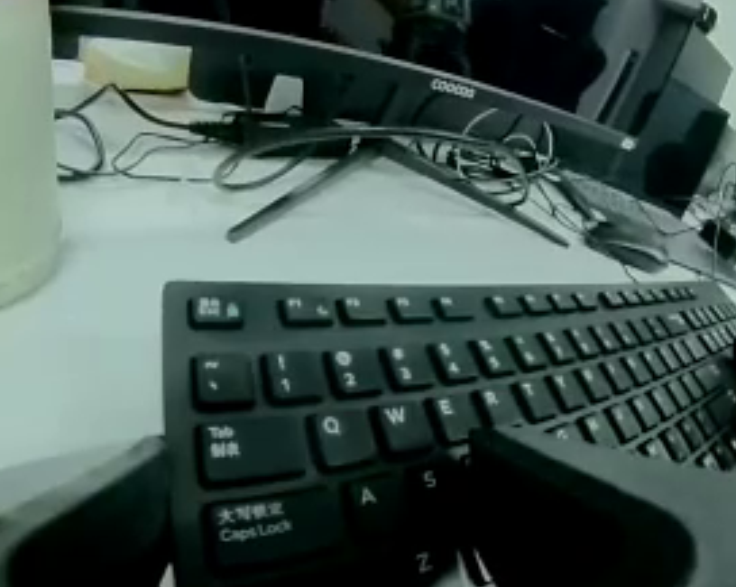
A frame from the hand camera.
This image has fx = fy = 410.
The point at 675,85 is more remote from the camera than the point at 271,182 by 10.0 inches.
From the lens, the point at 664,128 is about 23.7 inches away.
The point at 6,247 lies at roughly 4.9 inches from the camera.
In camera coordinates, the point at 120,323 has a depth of 6.3 inches.
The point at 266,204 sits 11.0 inches from the camera.
